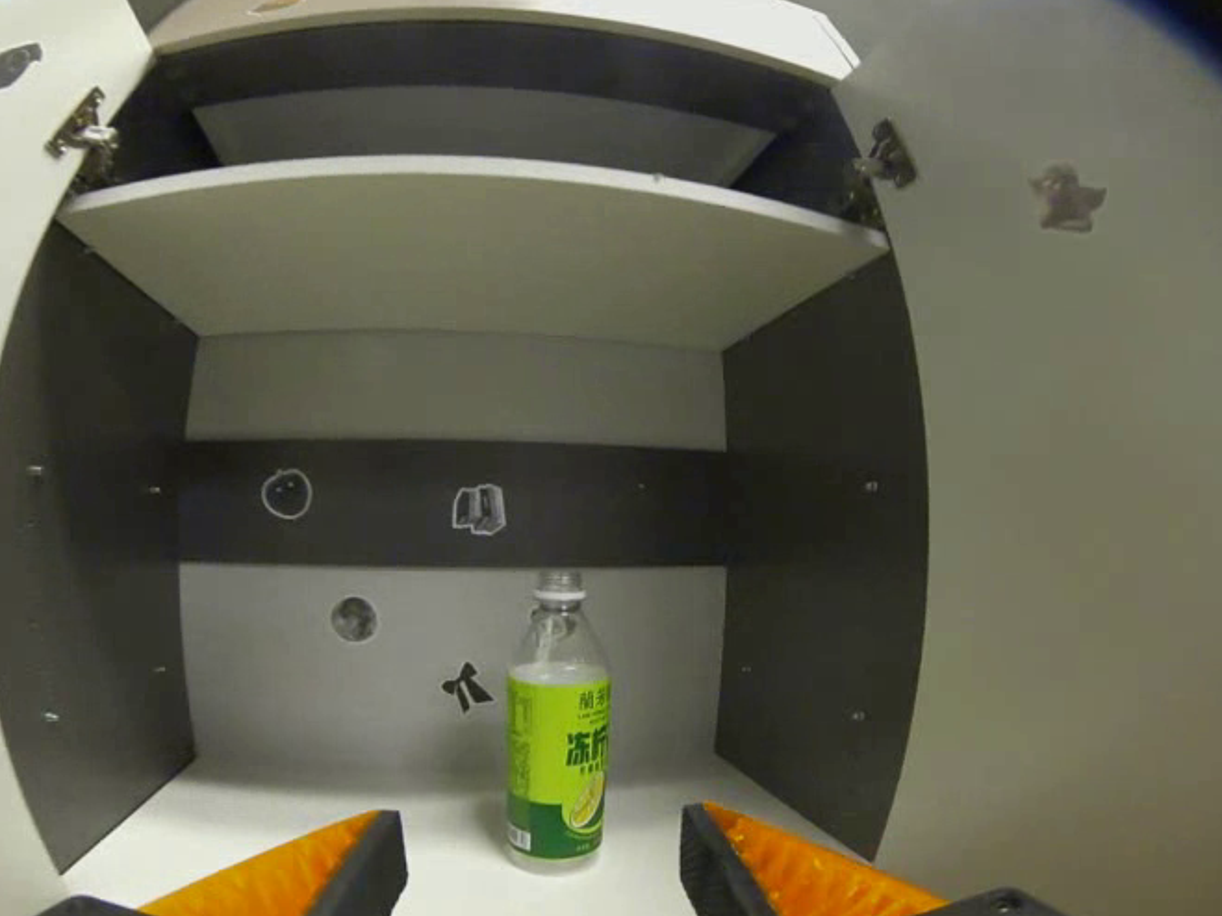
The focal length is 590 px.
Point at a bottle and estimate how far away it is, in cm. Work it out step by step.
Position in the image: (557, 707)
Edges: (507, 721), (609, 721)
Size in the image = 609 − 507 = 102 px
Physical size ≈ 6.0 cm
Depth = focal length × physical size / size in the image = 590 × 6.0 / 102 = 34.7 cm
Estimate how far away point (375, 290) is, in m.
0.401
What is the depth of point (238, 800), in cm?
39.9
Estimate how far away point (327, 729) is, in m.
0.483
